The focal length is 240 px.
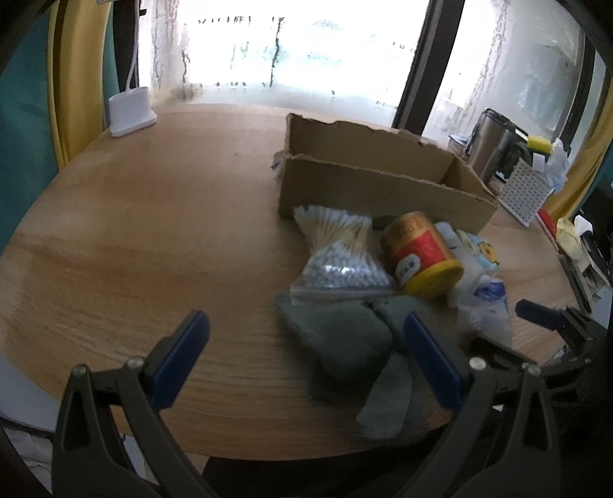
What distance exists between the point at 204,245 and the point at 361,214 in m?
0.14

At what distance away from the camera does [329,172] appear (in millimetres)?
183

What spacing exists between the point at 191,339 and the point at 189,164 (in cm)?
25.2

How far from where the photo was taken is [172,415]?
0.331 feet

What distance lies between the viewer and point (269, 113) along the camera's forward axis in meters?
0.43

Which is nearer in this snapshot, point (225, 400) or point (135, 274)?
point (225, 400)

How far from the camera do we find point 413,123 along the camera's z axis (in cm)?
53.0

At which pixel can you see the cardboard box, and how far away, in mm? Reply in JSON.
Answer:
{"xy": [383, 192], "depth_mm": 199}

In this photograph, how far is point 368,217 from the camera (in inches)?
8.48

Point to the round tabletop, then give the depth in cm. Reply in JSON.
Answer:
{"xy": [153, 230], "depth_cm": 18.9}

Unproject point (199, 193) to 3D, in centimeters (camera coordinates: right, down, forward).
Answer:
(-11.4, -5.9, 23.2)

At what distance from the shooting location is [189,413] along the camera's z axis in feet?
0.34

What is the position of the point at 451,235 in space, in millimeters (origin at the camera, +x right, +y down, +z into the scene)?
(153, -13, 212)

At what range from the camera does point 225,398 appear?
11.7cm

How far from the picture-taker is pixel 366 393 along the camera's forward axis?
132mm

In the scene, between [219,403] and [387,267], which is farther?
[387,267]

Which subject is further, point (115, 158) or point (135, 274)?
point (115, 158)

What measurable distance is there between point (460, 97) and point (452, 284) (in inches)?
24.91

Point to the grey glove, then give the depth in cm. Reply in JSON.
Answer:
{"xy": [345, 345], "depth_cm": 12.4}

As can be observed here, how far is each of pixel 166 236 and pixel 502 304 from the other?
12.23 inches
